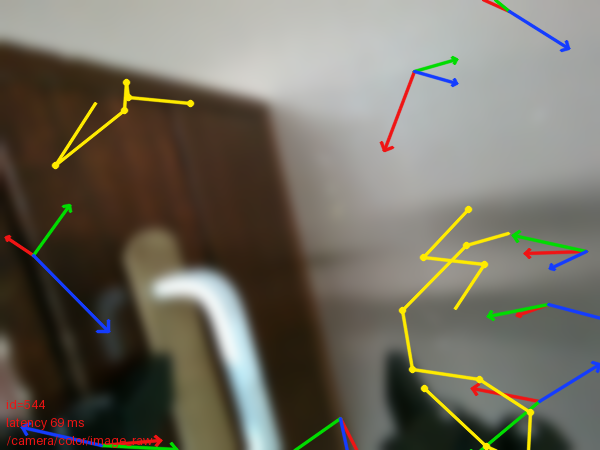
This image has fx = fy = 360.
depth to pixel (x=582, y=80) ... 21 cm.
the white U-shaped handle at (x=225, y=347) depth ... 14 cm.
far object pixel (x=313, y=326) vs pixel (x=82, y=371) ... Pixel (x=313, y=326).
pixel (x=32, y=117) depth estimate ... 12 cm.
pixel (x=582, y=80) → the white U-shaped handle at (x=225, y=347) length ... 24 cm.
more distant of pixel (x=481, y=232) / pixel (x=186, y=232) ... Pixel (x=481, y=232).
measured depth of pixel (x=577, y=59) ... 21 cm.
